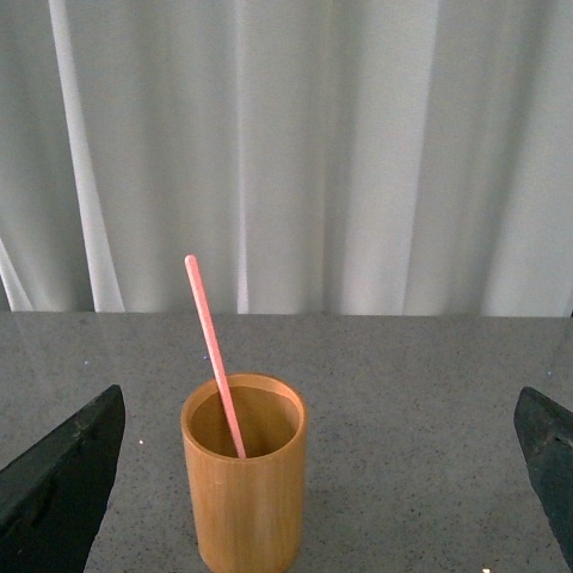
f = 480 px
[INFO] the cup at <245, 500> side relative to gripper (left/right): left
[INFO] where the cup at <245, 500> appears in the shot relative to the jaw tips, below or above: below
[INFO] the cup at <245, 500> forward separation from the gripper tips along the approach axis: 4 inches
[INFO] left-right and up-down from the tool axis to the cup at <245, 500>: 1 inch to the left and 7 inches down
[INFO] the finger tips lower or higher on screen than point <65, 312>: lower
